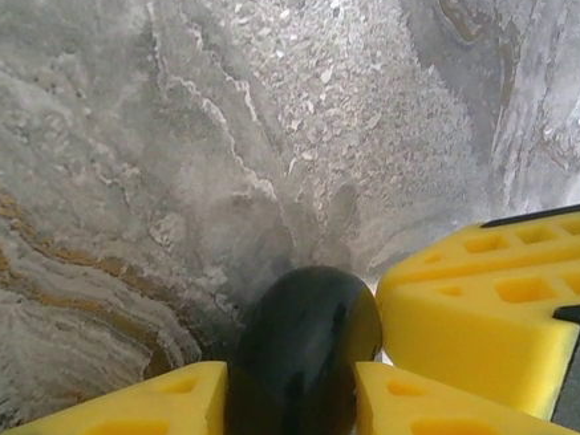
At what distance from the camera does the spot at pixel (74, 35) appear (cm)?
Approximately 7.2 cm.
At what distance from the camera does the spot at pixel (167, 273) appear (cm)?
Approximately 9.5 cm.
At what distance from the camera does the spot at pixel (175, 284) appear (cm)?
Approximately 9.7 cm.
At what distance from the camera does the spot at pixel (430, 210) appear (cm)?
Approximately 17.3 cm.
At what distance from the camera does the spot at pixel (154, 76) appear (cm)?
Approximately 8.3 cm.
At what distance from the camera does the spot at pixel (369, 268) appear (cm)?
Approximately 15.1 cm.
